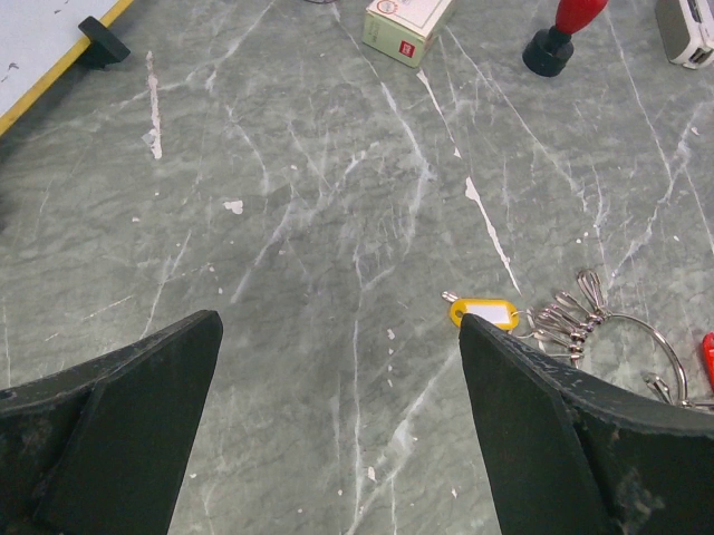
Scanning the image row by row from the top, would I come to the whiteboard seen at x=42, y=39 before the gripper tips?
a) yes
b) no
a
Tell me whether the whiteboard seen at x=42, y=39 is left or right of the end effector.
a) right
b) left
b
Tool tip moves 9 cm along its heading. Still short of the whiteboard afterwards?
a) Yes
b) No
a
